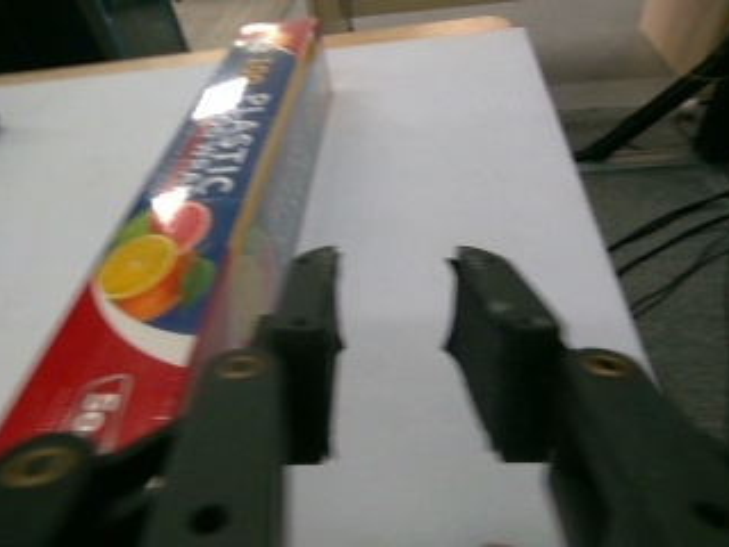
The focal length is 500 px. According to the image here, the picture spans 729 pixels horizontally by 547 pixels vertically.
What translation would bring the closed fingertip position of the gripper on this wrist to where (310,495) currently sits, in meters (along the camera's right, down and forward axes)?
(-0.027, 0.066, 0.048)

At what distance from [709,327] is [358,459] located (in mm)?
949

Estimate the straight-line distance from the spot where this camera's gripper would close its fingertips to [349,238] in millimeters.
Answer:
135

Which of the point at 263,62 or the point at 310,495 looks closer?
the point at 310,495

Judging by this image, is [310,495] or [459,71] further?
[459,71]

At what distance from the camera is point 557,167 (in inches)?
9.86

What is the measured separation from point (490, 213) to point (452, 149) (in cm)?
6.1

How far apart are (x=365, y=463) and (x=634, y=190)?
46.75 inches

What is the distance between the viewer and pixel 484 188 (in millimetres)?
250

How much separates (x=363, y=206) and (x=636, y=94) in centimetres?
143.7

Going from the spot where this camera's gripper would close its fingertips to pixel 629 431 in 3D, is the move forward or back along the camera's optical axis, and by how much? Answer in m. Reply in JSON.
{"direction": "back", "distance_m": 0.056}

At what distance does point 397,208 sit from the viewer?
254 mm

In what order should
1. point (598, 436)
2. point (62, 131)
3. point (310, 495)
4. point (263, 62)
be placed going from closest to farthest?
1. point (598, 436)
2. point (310, 495)
3. point (263, 62)
4. point (62, 131)

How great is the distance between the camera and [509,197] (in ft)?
0.793

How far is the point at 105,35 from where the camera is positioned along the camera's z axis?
144.7 cm

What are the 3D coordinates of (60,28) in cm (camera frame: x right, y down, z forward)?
(-78.6, -63.5, 127.7)

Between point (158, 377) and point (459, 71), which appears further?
point (459, 71)

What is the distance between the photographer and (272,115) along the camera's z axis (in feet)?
0.748

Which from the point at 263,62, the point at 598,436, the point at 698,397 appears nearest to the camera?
the point at 598,436

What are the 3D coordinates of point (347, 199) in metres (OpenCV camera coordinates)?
(-0.009, -0.040, 0.267)

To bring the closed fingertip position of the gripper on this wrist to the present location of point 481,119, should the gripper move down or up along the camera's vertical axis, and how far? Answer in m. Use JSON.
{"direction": "up", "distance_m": 0.099}

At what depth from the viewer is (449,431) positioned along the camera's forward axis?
16.6cm

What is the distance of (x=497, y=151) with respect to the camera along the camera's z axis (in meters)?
0.271

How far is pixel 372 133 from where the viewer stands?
310mm

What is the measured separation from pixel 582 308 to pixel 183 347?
5.65 inches

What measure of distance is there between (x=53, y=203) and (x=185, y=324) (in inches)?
9.95

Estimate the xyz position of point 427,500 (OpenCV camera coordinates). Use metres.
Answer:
(0.019, 0.070, 0.152)
